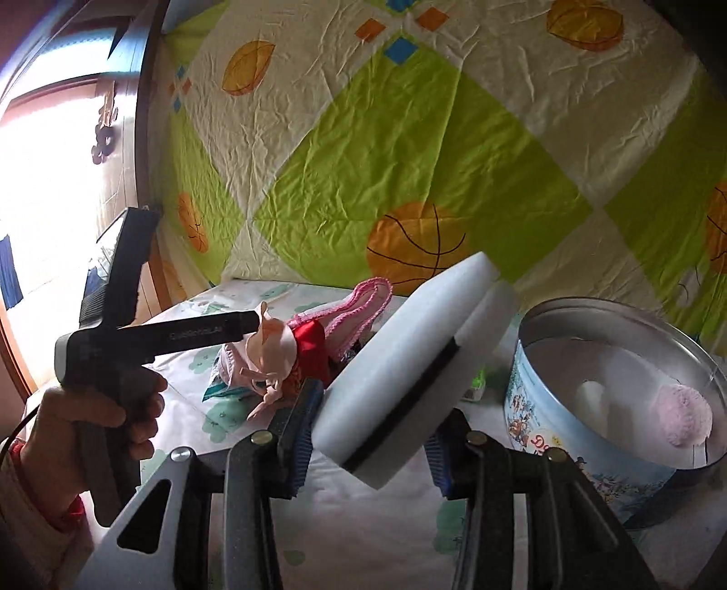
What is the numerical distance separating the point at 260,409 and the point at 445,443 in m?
0.187

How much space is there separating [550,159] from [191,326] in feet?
1.296

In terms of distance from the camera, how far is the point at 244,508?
4.8 centimetres

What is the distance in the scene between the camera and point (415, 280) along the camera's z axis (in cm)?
41.1

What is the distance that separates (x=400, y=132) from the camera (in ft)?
0.997

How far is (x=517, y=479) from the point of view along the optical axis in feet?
0.204

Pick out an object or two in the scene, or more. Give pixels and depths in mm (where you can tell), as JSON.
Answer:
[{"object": "round tin", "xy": [605, 436]}, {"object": "tabletop", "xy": [355, 536], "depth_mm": 128}, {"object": "white sponge", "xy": [411, 375], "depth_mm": 81}]

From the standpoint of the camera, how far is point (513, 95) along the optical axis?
0.731 ft

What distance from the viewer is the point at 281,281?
21.53 inches

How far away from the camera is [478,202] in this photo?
30.8 centimetres

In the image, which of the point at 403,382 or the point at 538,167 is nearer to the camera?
the point at 403,382

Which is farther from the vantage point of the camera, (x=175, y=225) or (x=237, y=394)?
(x=175, y=225)

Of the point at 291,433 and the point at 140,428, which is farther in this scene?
the point at 140,428

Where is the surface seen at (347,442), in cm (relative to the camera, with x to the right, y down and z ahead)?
(-0.6, 4.0, 8.0)

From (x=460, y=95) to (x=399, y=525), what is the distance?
425 mm

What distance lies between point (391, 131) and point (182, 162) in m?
0.528

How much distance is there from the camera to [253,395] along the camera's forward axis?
0.821ft

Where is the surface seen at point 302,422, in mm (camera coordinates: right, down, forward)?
(-22, 38, 89)
